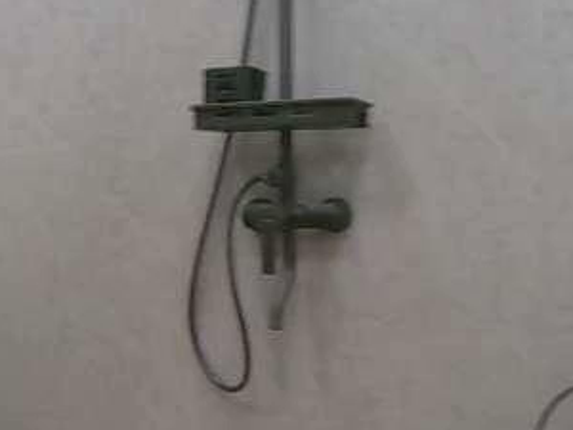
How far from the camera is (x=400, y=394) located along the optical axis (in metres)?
1.27

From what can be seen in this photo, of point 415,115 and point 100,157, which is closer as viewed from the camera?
point 415,115

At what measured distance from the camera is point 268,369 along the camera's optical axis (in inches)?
53.66

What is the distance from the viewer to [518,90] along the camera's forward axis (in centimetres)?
117.8

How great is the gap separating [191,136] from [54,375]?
1.982 feet

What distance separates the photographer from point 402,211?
1255 millimetres

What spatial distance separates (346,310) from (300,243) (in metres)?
0.14

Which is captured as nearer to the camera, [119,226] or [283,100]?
[283,100]

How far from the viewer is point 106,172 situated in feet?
4.81

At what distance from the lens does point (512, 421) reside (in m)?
1.21

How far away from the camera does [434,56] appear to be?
122.1cm

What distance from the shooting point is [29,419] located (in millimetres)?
1592

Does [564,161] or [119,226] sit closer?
[564,161]

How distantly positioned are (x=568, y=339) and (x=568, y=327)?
18 mm

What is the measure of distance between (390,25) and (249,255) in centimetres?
45.4

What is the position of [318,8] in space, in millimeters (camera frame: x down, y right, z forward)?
(-338, 51, 1286)

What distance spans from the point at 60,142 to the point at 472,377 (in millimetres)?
907

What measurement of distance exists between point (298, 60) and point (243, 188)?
235 millimetres

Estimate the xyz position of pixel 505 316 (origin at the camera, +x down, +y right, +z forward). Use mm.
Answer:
(164, 351, 1203)

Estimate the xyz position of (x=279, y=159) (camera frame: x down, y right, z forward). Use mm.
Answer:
(-89, -12, 1254)

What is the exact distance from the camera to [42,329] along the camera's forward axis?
155.6 cm
